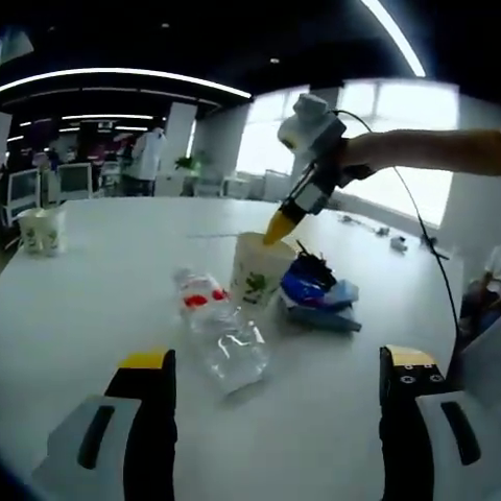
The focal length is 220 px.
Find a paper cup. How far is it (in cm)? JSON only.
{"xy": [260, 265], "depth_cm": 24.0}
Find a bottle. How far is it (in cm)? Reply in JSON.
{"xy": [230, 343], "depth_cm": 17.4}
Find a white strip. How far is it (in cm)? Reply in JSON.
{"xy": [247, 94], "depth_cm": 359.7}
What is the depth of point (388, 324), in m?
0.318
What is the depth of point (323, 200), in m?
0.254
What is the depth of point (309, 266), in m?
0.412
